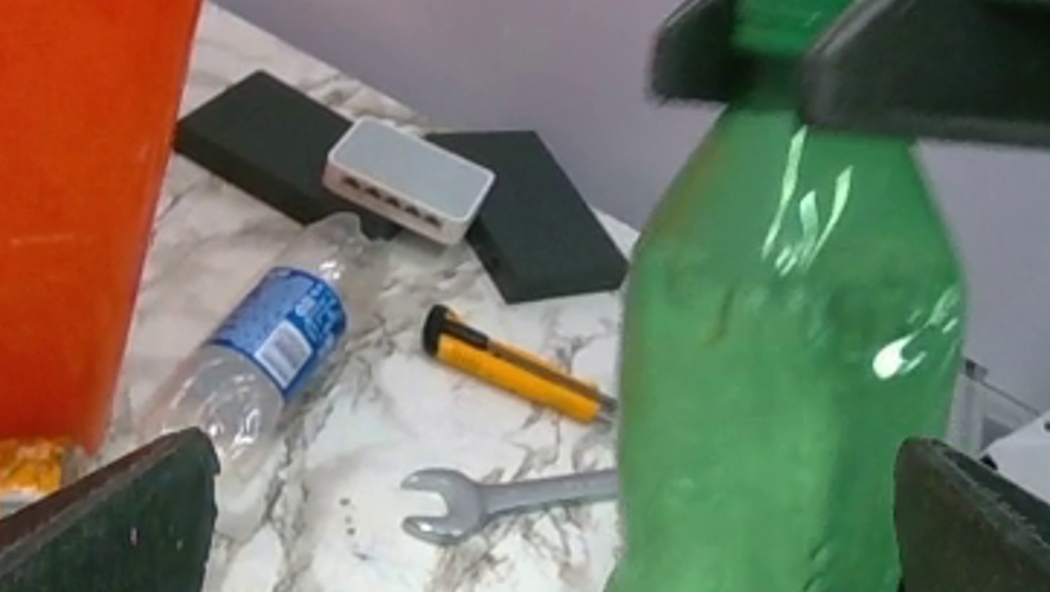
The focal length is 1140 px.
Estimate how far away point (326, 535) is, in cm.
61.3
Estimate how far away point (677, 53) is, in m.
0.194
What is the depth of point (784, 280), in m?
0.177
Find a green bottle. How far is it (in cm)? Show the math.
Pixel: (790, 340)
Opposite edges: (626, 348), (950, 394)
Apparent size = √((950 - 626)² + (394 - 348)²) = 327 px
Actual size ≈ 5.5 cm
Distance from the camera = focal length · actual size / apparent size = 1140 · 5.5 / 327 = 19.2 cm
